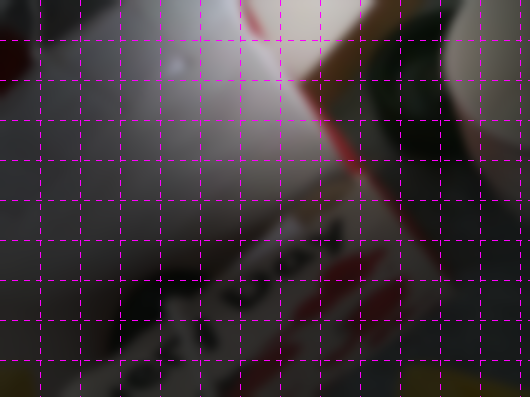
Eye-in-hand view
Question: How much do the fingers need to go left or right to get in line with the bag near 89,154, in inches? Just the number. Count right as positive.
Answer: -2.3

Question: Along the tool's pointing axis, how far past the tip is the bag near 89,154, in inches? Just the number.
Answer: 6.3

